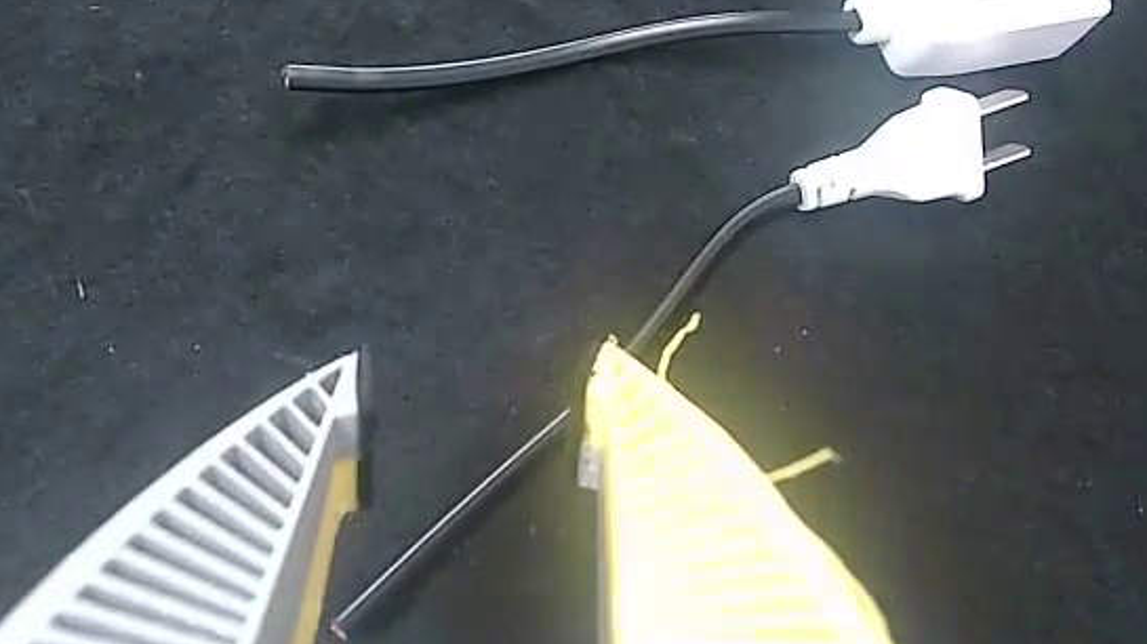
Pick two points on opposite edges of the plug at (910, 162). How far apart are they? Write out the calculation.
Real size ≈ 1.8 cm
Edge pixels: (908, 109), (913, 200)
Size in the image = √((913 - 908)² + (200 - 109)²) = 91 px
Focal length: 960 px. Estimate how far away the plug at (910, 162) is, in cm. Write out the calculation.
Distance = focal length × real size / size in the image = 960 × 1.8 / 91 = 19.0 cm
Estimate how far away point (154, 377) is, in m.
0.165
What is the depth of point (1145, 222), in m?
0.212
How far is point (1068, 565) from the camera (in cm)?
17.7
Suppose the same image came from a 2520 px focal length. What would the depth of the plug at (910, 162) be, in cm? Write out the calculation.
Distance = focal length × real size / size in the image = 2520 × 1.8 / 91 = 49.8 cm
